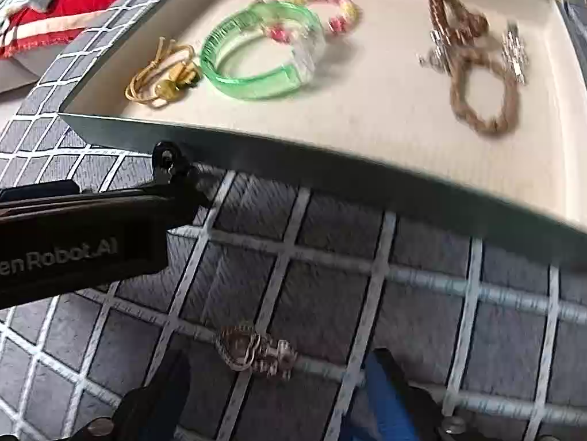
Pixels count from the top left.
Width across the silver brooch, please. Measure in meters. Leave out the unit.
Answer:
0.016
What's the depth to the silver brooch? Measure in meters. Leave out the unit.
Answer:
0.136
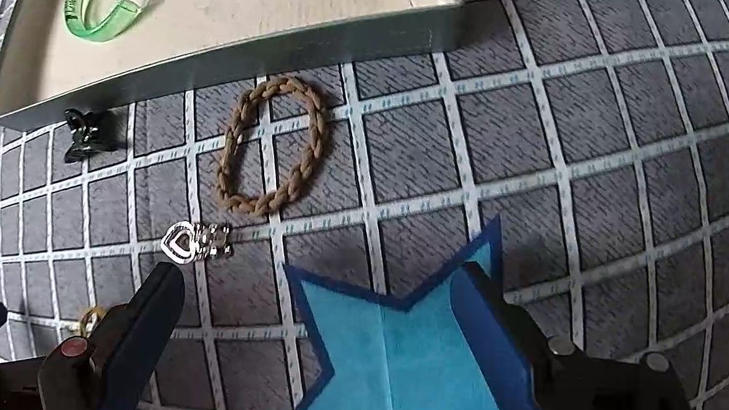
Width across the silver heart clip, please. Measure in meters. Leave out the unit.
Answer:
0.018
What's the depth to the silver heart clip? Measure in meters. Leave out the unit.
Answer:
0.165
